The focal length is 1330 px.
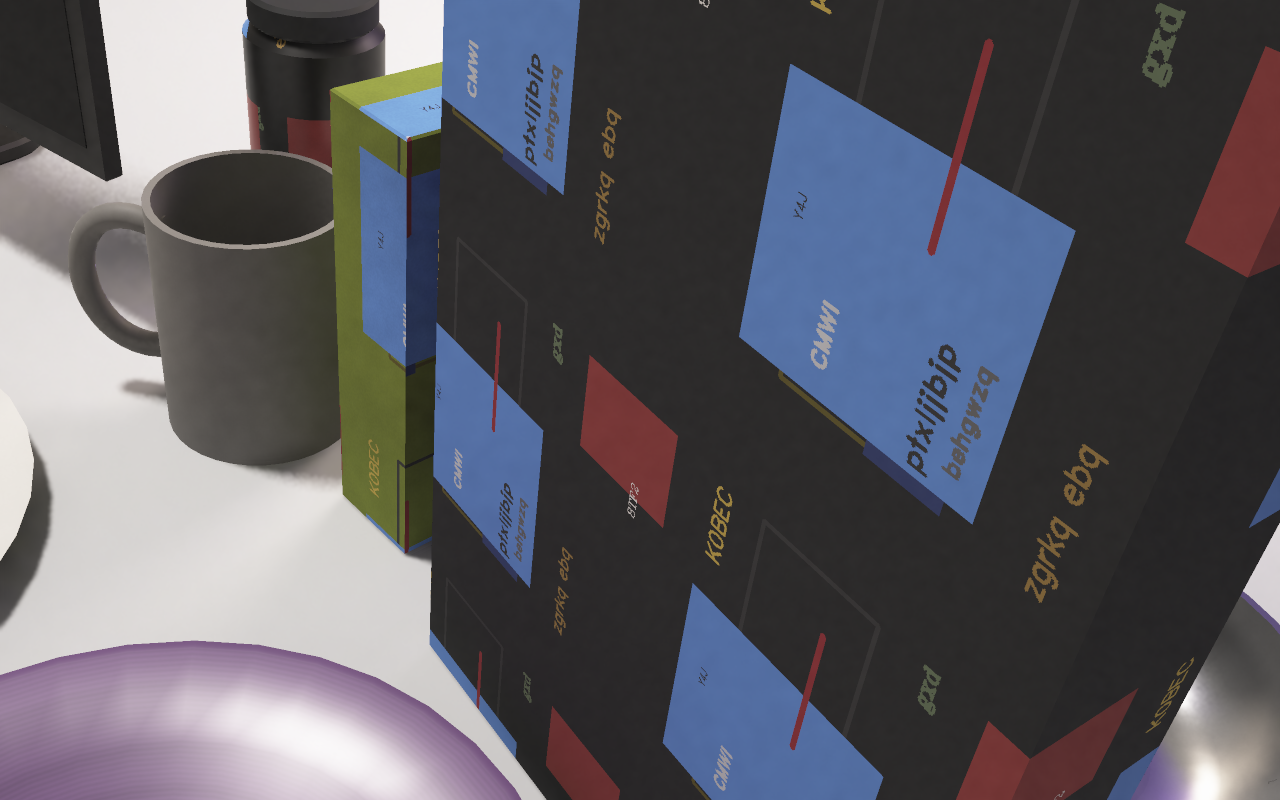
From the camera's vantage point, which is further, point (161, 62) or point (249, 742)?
point (161, 62)

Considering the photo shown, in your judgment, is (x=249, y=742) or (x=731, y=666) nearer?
(x=731, y=666)

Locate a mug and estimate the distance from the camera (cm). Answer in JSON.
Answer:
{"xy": [233, 300], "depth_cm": 46.9}

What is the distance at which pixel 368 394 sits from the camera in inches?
18.13

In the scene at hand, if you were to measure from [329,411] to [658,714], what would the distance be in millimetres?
237

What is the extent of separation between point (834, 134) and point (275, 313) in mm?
302

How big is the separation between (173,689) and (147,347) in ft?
0.563

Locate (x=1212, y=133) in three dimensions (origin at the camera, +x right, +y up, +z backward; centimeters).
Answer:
(7.2, 3.4, -16.8)

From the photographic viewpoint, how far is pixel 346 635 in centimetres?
45.1

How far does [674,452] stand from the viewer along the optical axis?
291 millimetres

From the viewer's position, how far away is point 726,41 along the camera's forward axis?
238 mm

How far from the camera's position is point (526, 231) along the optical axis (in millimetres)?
316

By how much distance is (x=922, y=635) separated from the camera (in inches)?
9.50

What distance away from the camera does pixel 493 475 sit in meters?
0.371

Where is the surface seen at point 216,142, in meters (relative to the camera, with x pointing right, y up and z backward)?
(-0.230, 0.140, -0.719)

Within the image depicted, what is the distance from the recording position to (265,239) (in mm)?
536

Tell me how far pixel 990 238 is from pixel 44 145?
0.455 meters

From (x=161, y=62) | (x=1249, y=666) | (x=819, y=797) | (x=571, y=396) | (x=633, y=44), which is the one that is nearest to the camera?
(x=633, y=44)
